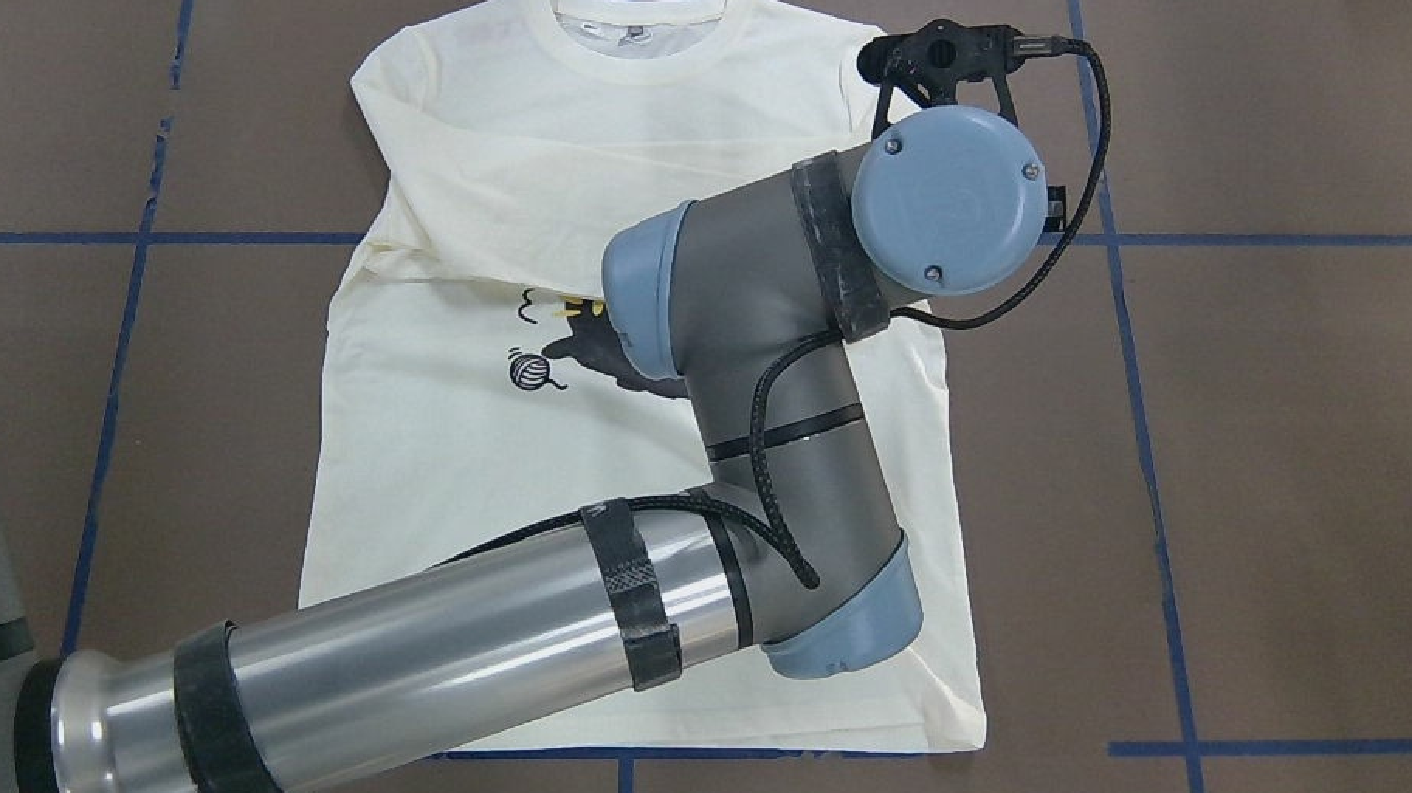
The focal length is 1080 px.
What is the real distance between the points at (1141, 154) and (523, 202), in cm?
53.2
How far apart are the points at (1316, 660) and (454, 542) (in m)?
0.636
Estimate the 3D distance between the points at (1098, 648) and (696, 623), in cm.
46.2
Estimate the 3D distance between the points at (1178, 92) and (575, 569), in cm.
77.6
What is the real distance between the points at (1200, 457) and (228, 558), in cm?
73.8
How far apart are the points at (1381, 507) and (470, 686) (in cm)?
73.7
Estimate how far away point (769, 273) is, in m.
0.463
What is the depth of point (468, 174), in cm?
89.9
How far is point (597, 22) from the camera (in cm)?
97.4
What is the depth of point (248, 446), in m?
0.828
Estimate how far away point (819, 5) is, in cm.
98.4
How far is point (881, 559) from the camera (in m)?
0.469
